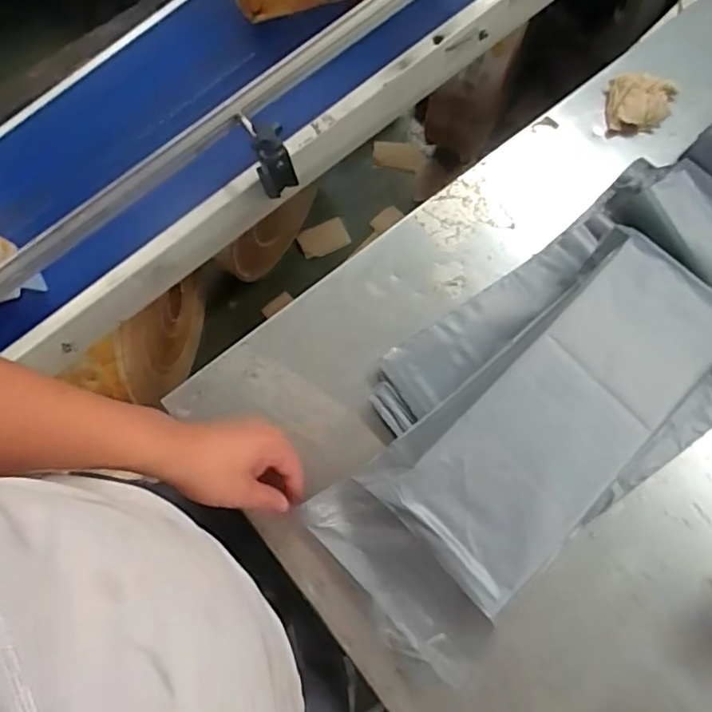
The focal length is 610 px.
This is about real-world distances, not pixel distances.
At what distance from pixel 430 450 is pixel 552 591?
218 millimetres

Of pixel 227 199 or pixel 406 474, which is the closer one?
pixel 406 474

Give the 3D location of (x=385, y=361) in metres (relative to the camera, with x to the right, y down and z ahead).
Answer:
(0.031, 0.005, 0.638)

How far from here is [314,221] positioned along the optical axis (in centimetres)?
163.3

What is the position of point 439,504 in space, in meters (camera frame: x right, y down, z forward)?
(0.069, 0.124, 0.507)

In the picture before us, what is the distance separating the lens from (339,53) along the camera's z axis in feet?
2.85

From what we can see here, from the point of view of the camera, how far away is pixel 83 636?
26.0 centimetres

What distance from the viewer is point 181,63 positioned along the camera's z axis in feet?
3.24

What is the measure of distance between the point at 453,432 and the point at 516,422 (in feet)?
0.19

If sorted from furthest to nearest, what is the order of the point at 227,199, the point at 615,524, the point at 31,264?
1. the point at 227,199
2. the point at 31,264
3. the point at 615,524

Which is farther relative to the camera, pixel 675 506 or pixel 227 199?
pixel 227 199

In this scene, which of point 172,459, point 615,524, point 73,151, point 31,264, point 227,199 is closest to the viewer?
point 172,459

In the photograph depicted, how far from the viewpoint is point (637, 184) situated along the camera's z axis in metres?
0.67

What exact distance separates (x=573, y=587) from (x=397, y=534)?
191 millimetres

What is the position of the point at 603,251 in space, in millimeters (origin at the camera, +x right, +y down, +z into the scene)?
(245, -103, 604)

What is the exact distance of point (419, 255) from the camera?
0.70m

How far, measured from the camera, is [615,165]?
2.429 ft

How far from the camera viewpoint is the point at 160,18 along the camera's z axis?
1.01 metres

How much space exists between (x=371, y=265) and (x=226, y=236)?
36.5cm

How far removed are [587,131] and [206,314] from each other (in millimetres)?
1005

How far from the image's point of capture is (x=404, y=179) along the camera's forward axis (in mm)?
1637

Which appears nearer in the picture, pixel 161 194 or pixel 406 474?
pixel 406 474

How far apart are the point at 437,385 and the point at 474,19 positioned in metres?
0.63
